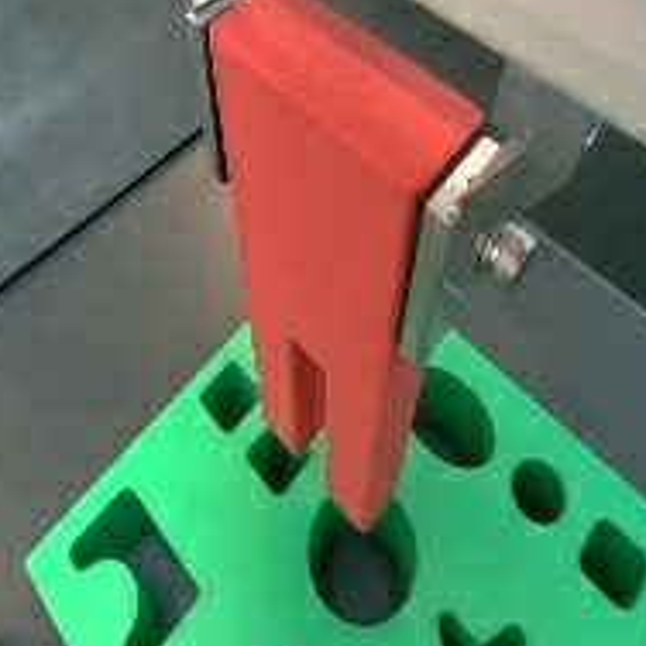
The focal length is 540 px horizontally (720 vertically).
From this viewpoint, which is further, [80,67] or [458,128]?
[80,67]

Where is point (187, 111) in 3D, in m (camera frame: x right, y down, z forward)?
(-0.119, -0.139, 0.469)

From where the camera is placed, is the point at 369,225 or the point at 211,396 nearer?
the point at 369,225

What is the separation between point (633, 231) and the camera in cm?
36.4

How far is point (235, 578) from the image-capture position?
251 mm

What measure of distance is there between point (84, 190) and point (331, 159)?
37.1 cm

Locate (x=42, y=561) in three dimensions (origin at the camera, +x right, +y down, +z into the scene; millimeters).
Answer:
(-139, 89, 255)

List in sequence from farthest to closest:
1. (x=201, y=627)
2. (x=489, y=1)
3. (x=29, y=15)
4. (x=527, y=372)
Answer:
(x=29, y=15) → (x=527, y=372) → (x=201, y=627) → (x=489, y=1)

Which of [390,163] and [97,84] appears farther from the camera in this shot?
[97,84]

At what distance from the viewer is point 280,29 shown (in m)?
0.12

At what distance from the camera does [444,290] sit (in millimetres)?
115

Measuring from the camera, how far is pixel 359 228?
0.393 ft

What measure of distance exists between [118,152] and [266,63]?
363 mm

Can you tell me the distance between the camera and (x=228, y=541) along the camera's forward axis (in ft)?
0.85

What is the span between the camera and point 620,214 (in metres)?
0.37

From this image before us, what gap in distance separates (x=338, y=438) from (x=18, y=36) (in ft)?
1.25

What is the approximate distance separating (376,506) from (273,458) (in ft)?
0.35

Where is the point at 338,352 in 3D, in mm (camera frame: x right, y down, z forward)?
(4, 6, 157)

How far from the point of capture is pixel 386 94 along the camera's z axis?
11.1 cm

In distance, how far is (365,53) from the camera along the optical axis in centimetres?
11.7

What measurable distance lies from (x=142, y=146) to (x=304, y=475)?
28.3 centimetres

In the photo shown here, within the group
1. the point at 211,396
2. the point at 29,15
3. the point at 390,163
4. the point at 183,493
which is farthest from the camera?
the point at 29,15

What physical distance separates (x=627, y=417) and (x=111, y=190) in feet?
1.30
